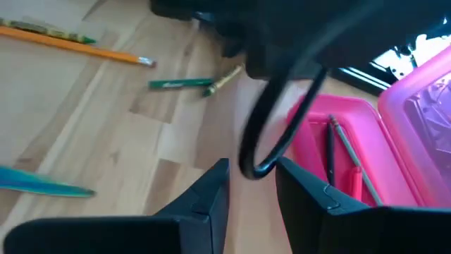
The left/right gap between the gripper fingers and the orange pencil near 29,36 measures 21 centimeters to the left.
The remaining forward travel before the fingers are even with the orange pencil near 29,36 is 15 centimeters.
